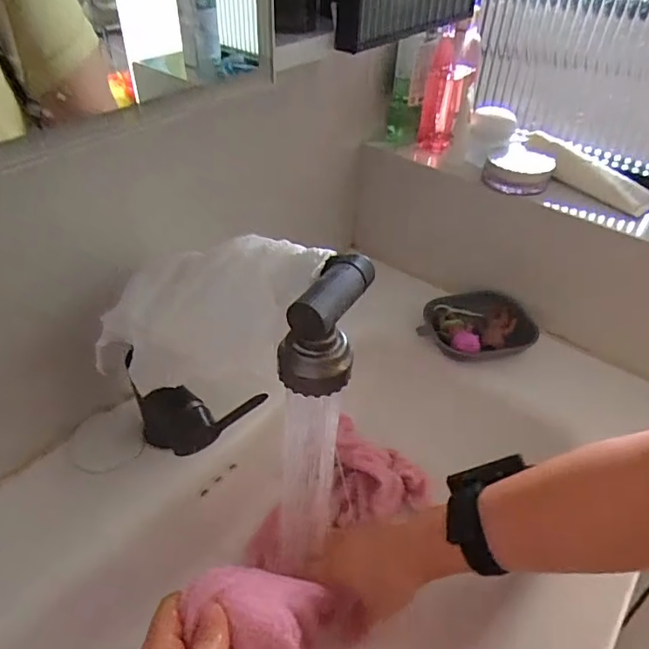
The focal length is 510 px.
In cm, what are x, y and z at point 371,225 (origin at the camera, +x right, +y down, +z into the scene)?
(5.8, -12.4, 64.2)

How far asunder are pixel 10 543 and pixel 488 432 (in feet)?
1.55

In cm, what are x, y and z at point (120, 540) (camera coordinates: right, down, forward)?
(-18.4, 19.5, 46.2)

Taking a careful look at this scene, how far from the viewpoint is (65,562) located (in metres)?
0.44

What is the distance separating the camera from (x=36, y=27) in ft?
1.65

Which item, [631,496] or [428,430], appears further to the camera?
[428,430]

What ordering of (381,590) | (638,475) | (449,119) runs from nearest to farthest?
1. (638,475)
2. (381,590)
3. (449,119)

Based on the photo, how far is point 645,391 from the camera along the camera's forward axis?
547 millimetres

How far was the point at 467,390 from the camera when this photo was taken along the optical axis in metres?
0.58

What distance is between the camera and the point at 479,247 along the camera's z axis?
2.056 feet

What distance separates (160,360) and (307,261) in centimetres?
14.9

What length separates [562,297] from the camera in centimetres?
63.5

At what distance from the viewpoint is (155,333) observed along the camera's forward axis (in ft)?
1.30

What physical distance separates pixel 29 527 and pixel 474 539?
0.37 m

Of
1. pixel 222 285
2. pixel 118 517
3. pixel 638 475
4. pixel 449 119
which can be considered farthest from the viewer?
pixel 449 119

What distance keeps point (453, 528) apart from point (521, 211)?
358 millimetres

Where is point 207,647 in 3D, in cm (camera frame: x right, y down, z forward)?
(-6.8, 18.9, 29.9)

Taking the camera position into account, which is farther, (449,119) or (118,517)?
(449,119)

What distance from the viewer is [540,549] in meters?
0.36

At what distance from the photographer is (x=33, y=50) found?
510mm

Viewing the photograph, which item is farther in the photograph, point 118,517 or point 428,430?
point 428,430

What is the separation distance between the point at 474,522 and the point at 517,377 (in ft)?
0.73

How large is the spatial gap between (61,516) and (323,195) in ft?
1.41
